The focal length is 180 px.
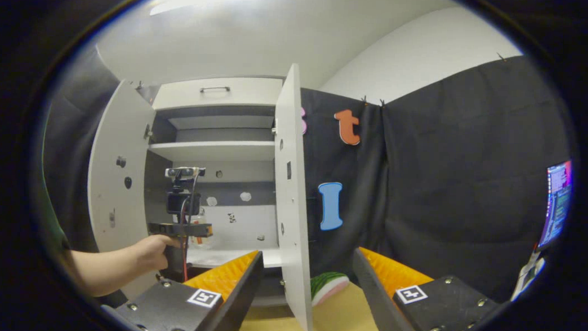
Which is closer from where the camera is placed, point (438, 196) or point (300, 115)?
point (300, 115)

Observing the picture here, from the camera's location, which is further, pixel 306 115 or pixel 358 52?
pixel 358 52

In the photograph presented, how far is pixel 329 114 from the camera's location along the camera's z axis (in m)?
1.16

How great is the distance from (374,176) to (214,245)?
3.612ft

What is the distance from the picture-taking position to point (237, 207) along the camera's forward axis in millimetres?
793

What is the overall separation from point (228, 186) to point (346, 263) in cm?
94.0

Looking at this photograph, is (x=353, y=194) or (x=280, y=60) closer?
(x=353, y=194)

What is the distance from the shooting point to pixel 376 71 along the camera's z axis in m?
1.55

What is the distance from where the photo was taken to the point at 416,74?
1075 millimetres

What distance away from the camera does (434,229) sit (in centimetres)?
76.3

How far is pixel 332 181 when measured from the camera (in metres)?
1.07

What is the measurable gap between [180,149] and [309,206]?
29.28 inches

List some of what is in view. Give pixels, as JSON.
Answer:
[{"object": "lit screen", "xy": [558, 201]}, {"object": "bottle", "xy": [203, 240]}]

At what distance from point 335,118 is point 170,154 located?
101.3 cm

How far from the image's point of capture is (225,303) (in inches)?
2.42

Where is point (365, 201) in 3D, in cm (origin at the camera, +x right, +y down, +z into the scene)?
(47.6, 26.9, 109.8)

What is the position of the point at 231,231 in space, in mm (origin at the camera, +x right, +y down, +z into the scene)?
(-305, 347, 762)

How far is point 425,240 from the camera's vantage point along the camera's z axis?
2.621 ft
